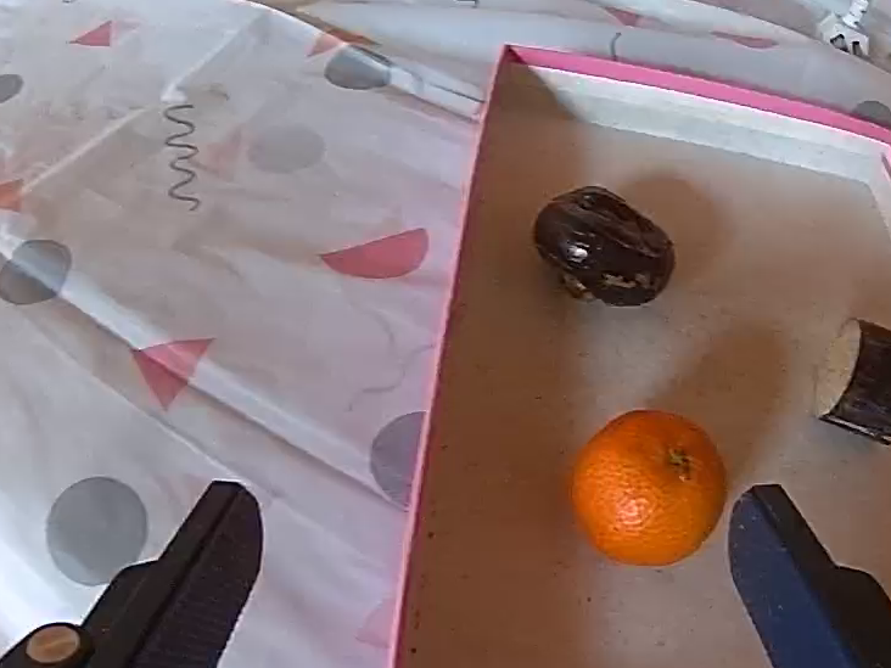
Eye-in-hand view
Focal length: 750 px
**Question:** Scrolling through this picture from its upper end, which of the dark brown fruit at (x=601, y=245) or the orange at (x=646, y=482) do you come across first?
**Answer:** the dark brown fruit

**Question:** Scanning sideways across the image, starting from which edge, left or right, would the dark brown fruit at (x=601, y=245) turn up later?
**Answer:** left

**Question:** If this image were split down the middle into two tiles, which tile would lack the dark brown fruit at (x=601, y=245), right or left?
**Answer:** left

